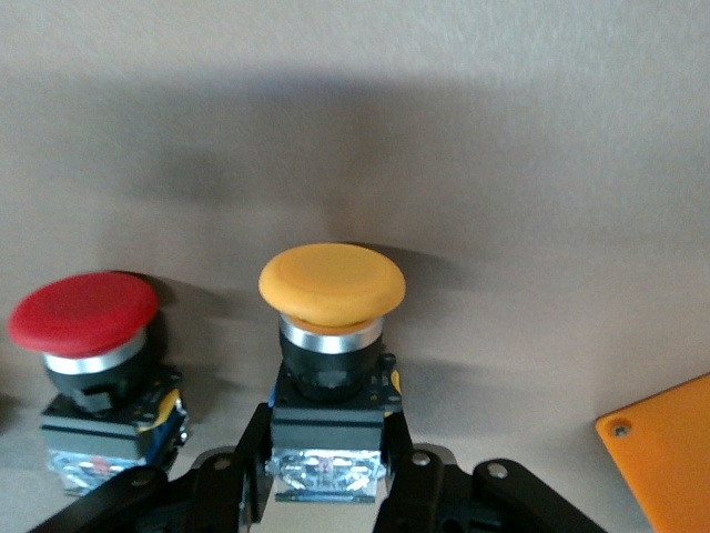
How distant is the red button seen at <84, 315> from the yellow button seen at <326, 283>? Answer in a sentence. The 3D distance between the yellow button seen at <326, 283> and the red button seen at <84, 315> comes to 0.072 m.
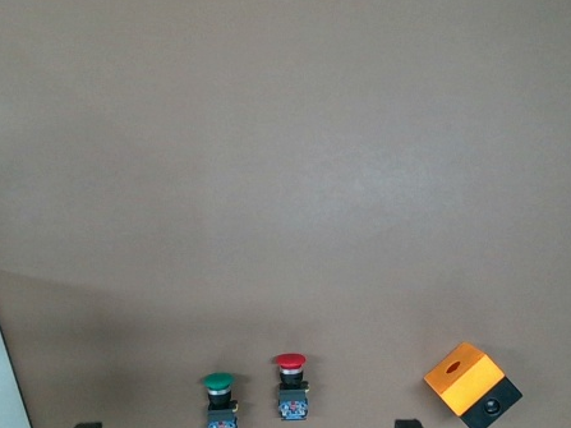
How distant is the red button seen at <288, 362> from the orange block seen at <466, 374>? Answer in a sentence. The 3D distance between the orange block seen at <466, 374> and the red button seen at <288, 362> comes to 0.209 m.
